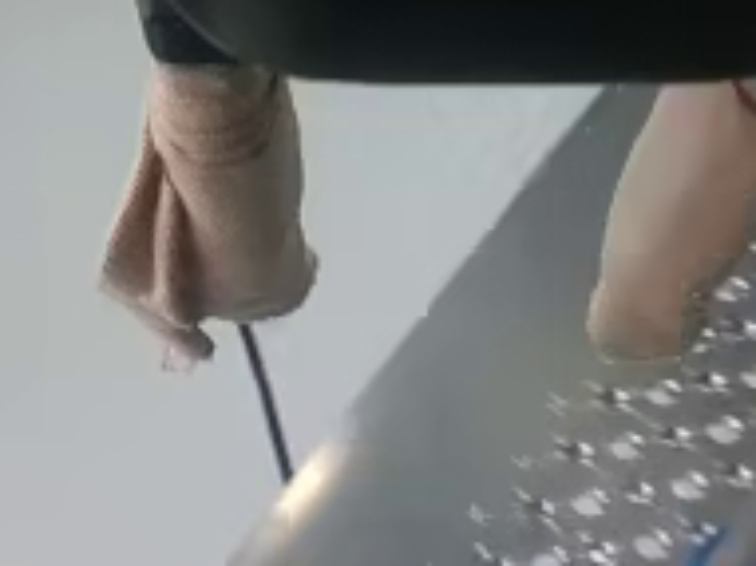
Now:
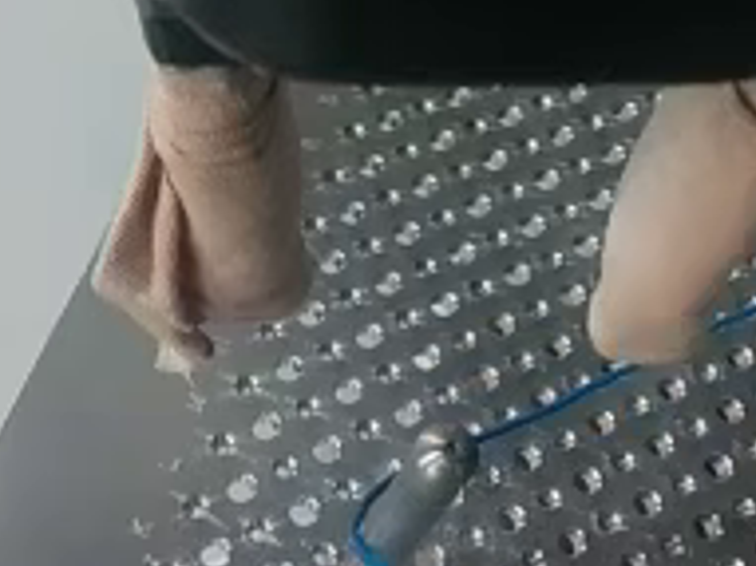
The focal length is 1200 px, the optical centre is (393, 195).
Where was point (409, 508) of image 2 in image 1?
out of view
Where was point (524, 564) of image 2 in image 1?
out of view
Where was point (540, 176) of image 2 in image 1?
out of view
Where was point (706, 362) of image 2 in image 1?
out of view
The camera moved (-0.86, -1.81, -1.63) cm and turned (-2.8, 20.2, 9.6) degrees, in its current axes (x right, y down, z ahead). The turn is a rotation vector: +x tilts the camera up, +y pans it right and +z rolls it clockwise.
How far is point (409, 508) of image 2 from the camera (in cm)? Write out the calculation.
Match in image 1: out of view, so can't triangulate
Estimated depth ≈ 23.6 cm
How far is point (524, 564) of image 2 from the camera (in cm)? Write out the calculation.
Match in image 1: out of view, so can't triangulate
Estimated depth ≈ 36.4 cm
